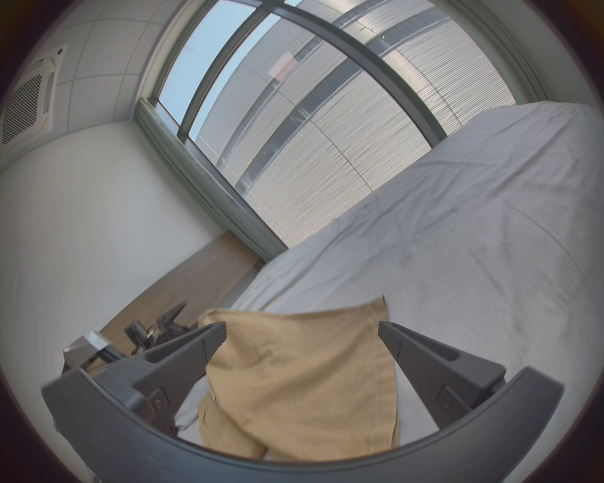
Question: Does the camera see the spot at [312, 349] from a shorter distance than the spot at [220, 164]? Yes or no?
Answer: yes

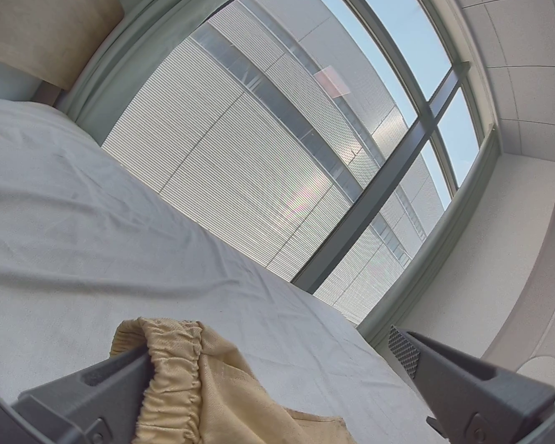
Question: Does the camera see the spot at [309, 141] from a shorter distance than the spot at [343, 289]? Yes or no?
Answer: yes

